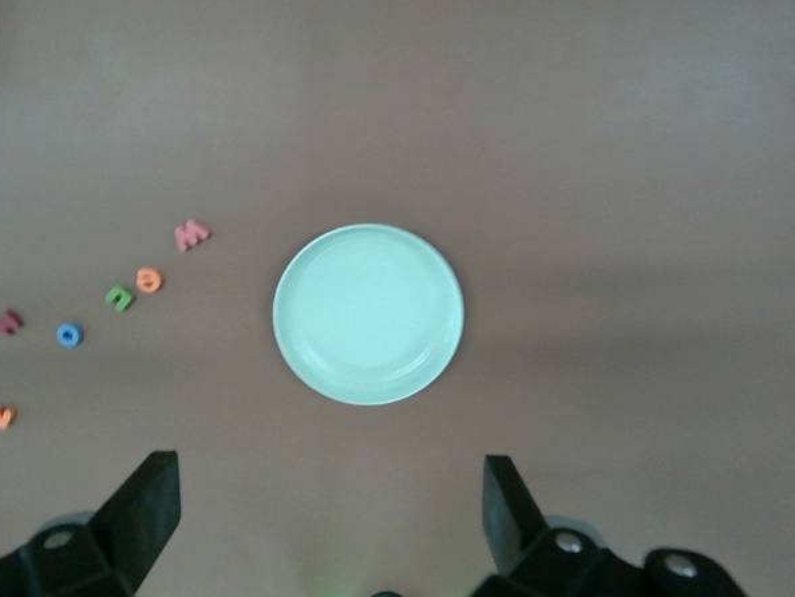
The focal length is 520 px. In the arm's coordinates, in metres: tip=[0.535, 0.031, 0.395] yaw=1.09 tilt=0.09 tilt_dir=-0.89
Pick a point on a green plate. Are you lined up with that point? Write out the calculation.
Green plate: pixel (368, 315)
Where the gripper would land: (369, 259)
Gap right in the picture ≈ -0.002 m
Gap up in the picture ≈ -0.062 m
Picture right, in the arm's axes = (cos(yaw), sin(yaw)) = (cos(1.09), sin(1.09)) = (0.462, 0.887)
Picture up, in the arm's axes = (-sin(yaw), cos(yaw)) = (-0.887, 0.462)
Move = gap right × picture right + gap up × picture up = -0.002 × (0.462, 0.887) + (-0.062) × (-0.887, 0.462) = (0.054, -0.030) m
Goal = tip + move = (0.535, 0.031) + (0.054, -0.030) = (0.589, 0.001) m
Length of the move = √(0.054² + (-0.030)²) = 0.062 m
Lined up (within 0.02 m)? 0.062 ≥ 0.02, so no
